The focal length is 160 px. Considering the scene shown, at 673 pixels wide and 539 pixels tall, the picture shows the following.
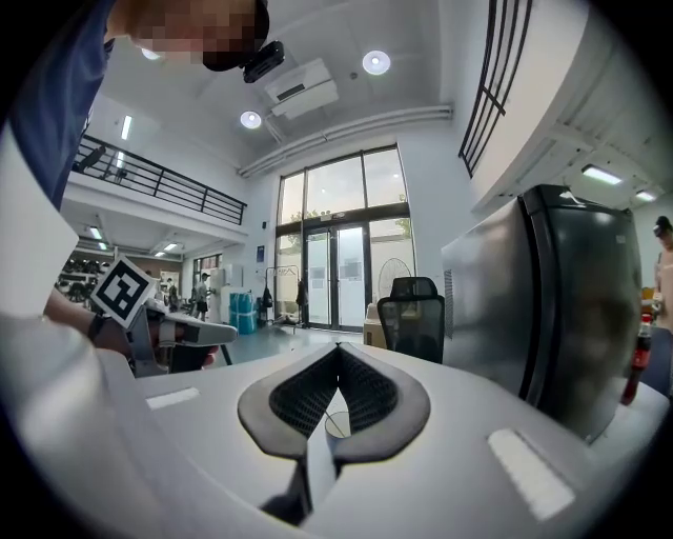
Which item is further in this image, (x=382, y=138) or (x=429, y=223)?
(x=382, y=138)

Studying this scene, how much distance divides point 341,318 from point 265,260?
2426mm

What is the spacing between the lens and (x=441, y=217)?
2.499 m

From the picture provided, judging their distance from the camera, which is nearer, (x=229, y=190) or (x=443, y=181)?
(x=443, y=181)

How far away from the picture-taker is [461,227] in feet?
7.653

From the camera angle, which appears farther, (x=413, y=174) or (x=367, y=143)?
(x=367, y=143)

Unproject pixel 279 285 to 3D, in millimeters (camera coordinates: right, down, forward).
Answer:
(-1546, 498, 4037)

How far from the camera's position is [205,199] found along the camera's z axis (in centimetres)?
328.7

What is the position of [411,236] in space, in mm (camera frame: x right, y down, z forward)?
(1453, -602, 2936)

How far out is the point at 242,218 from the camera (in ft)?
14.771

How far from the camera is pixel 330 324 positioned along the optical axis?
3506 mm

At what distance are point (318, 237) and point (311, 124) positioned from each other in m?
3.225

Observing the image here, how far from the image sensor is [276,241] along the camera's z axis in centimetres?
423.4

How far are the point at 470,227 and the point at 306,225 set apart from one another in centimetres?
352.3

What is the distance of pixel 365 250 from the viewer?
3.336 metres

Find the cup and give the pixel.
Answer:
(339, 424)

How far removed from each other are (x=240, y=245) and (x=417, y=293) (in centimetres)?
501.6

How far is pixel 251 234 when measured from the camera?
14.081 ft
